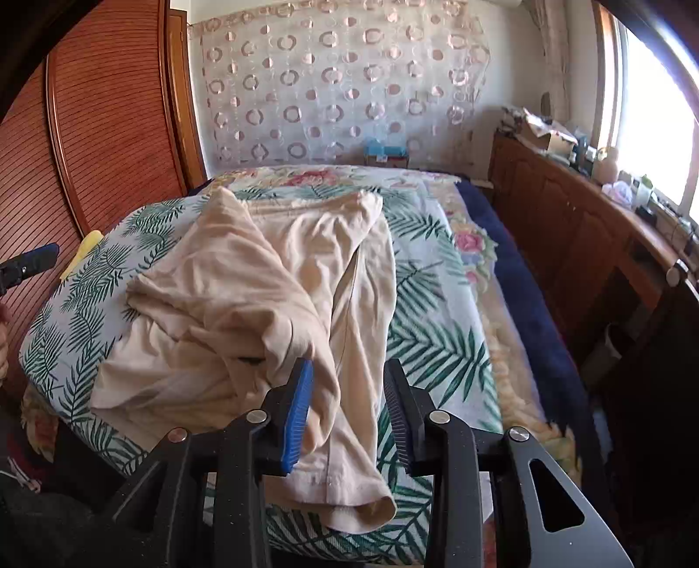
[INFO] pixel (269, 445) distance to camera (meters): 0.07
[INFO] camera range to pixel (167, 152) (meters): 1.00
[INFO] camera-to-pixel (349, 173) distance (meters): 1.38
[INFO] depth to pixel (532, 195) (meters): 1.22
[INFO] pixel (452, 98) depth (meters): 1.49
